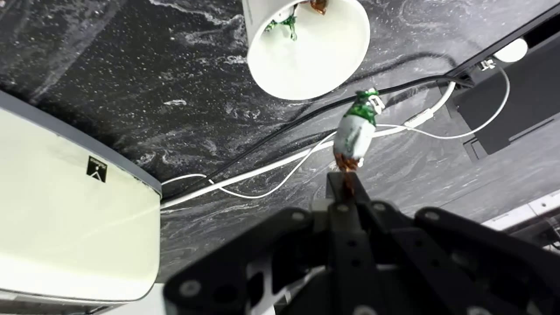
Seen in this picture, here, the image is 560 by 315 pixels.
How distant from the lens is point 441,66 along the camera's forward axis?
45.4 cm

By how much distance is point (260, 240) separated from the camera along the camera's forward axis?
4.13 inches

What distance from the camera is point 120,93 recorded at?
1.117 ft

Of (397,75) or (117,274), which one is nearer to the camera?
(117,274)

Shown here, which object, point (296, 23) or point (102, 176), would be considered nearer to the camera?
point (296, 23)

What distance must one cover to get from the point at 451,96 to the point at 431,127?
7.9 cm

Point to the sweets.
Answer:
(353,135)

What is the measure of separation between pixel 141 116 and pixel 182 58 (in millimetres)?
94

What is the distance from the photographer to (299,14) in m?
0.279

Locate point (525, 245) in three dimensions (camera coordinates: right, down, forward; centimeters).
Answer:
(7.8, 2.8, 10.4)

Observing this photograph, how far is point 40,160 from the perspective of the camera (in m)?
0.302

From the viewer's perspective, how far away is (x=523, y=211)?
4.549 feet

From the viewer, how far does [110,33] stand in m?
0.288

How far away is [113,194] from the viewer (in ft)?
1.217

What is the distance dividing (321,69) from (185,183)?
330 mm

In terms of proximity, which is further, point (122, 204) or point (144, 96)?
point (122, 204)

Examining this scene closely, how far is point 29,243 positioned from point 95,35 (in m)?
0.187

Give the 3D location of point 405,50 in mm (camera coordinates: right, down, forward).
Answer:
(156, -138, 408)
